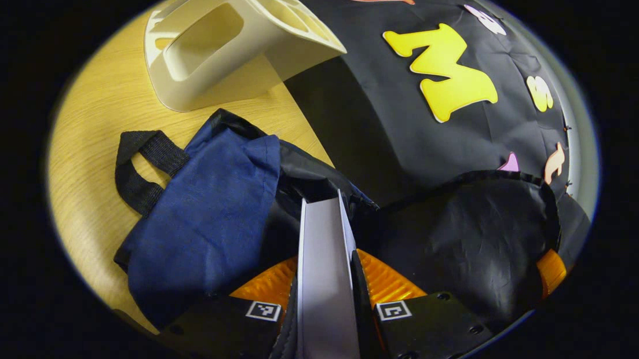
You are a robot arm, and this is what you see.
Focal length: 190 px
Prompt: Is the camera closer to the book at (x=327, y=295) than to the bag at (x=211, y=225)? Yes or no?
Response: yes

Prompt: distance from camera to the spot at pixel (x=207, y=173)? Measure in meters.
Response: 0.120 m

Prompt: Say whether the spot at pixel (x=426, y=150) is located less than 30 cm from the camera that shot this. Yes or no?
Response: no

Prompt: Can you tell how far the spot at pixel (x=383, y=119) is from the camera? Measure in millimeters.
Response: 449 mm

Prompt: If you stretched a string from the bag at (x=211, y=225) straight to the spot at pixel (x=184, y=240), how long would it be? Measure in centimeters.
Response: 2.6 cm

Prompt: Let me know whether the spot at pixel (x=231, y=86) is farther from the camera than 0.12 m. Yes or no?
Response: yes

